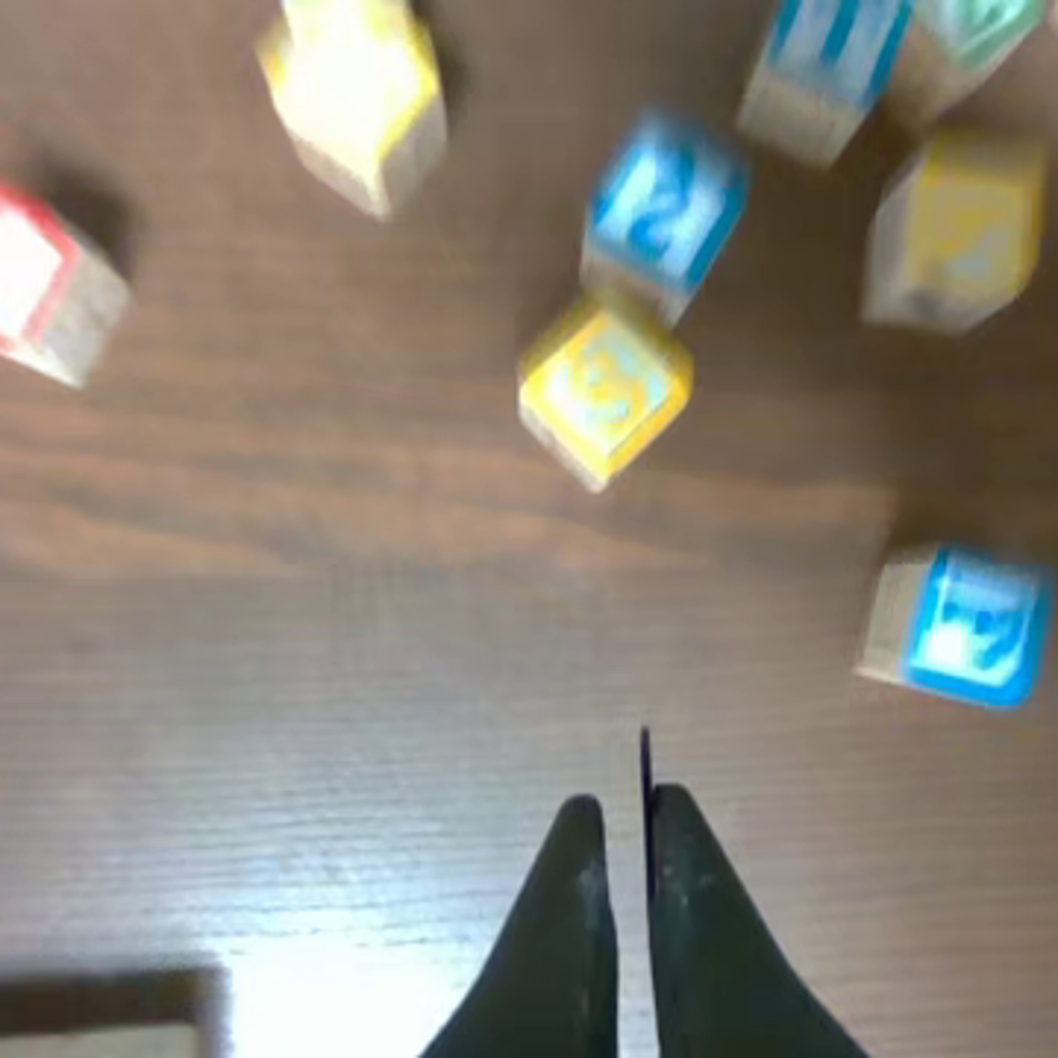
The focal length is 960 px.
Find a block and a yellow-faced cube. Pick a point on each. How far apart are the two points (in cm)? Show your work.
Block: at (671, 195), depth ≈ 22.7 cm
Yellow-faced cube: at (351, 69), depth ≈ 22.3 cm
Offset across the image ≈ 8.1 cm
Depth offset = 22.7 - 22.3 = 0.4 cm
Total distance = √(offset across the image² + depth offset²) = √(8.1² + 0.4²) = 8.1 cm
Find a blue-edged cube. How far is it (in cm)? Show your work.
Pixel: (965, 603)
Opposite edges: (941, 695), (977, 553)
Span in the image = √((977 - 941)² + (695 - 553)²) = 146 px
Real span ≈ 3.5 cm
Distance = focal length · real span / span in the image = 960 · 3.5 / 146 = 23.0 cm
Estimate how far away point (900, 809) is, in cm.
25.3
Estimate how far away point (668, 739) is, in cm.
24.9
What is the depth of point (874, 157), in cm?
26.7
